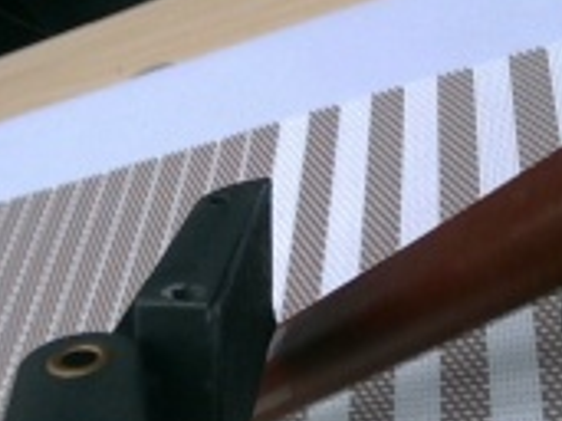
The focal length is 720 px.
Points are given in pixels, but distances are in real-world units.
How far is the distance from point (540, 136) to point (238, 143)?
0.104 m

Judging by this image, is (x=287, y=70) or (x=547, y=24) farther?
(x=287, y=70)

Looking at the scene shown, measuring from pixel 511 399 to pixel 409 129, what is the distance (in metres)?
0.089

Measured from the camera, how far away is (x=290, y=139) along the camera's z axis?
0.236 meters

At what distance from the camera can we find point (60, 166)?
29.5 centimetres

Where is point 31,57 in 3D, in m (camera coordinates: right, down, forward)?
(-0.138, -0.086, 0.410)

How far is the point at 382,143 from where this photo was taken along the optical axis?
0.214 metres

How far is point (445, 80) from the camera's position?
0.216 metres

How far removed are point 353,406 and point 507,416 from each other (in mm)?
37

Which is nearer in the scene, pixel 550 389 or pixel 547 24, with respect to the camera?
pixel 550 389

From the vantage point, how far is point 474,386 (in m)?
0.157

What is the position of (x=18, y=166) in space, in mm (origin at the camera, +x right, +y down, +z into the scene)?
(-109, -19, 311)

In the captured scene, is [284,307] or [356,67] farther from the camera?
[356,67]

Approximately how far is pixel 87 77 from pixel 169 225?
6.12 inches

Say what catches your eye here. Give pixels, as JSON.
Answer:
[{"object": "reddish wooden handle", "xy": [445, 271]}]

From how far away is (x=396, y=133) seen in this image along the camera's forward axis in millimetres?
213

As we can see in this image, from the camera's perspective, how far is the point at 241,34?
0.325 meters

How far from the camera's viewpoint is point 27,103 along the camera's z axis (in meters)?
0.377
